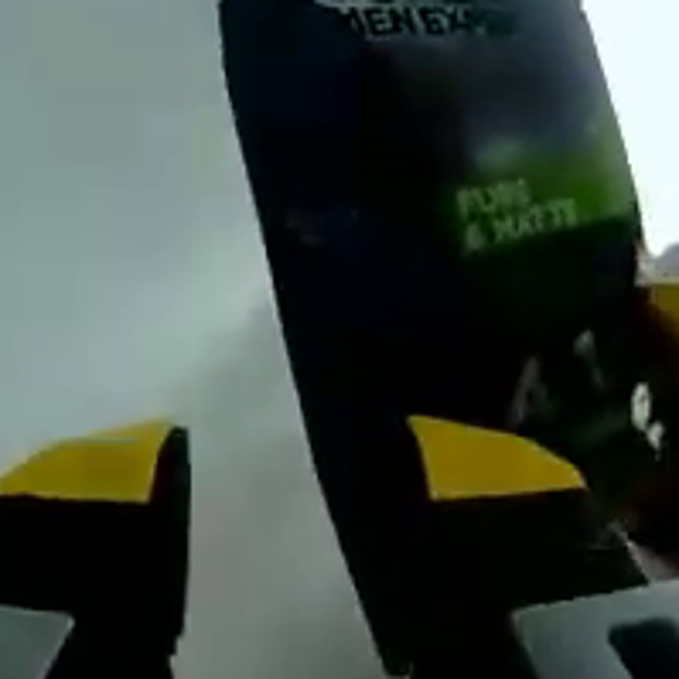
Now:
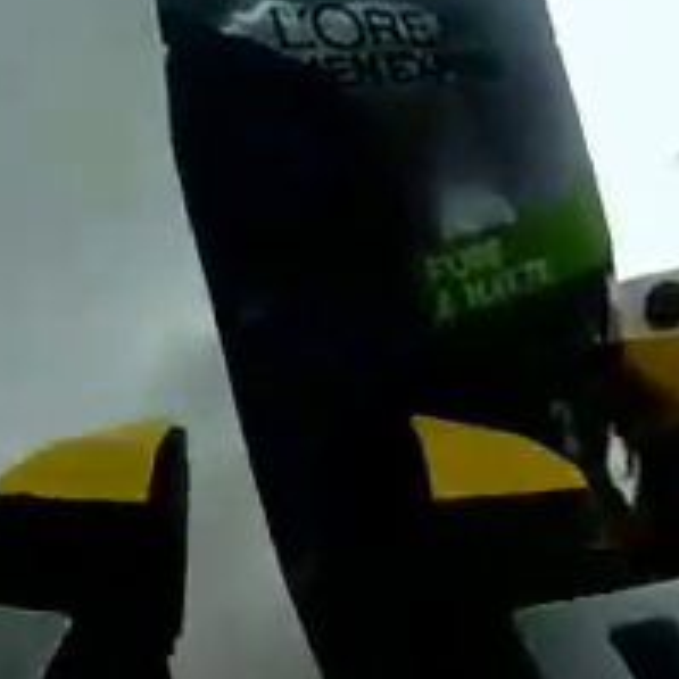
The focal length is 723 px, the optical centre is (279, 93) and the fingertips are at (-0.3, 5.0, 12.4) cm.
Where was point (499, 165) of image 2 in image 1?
[528, 112]
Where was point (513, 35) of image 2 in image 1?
out of view
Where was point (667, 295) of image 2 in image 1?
out of view
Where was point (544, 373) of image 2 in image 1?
[573, 318]
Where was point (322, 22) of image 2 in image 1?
out of view
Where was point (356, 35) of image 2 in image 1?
out of view
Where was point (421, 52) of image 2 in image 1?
[452, 8]
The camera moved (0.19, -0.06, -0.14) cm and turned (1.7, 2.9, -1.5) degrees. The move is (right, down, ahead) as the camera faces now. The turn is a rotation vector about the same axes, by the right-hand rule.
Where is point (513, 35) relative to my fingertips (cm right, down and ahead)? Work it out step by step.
Same point in image 1: out of view, so can't triangulate
Estimated depth ≈ 17.8 cm
Right of the camera ≈ 6.0 cm
Down from the camera ≈ -1.5 cm
From the fingertips = (right, down, depth) − fingertips = (6.0, -1.5, 17.8) − (-0.3, 5.0, 12.4) = (6.3, -6.5, 5.4) cm
Would the fingertips close on that exact spot? no
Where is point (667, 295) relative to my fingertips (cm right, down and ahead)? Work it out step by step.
Same point in image 1: out of view, so can't triangulate
Estimated depth ≈ 26.9 cm
Right of the camera ≈ 16.6 cm
Down from the camera ≈ 8.6 cm
From the fingertips = (right, down, depth) − fingertips = (16.6, 8.6, 26.9) − (-0.3, 5.0, 12.4) = (16.9, 3.6, 14.5) cm
Would the fingertips close on that exact spot? no
